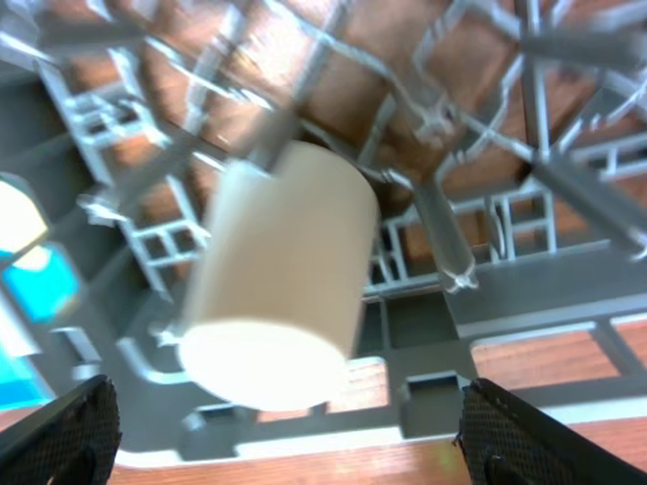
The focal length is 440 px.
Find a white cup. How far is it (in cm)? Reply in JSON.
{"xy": [282, 270], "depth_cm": 14.3}
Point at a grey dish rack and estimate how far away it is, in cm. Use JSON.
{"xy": [508, 291], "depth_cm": 20.3}
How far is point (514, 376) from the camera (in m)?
0.269
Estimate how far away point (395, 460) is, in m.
0.317
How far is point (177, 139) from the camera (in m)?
0.195
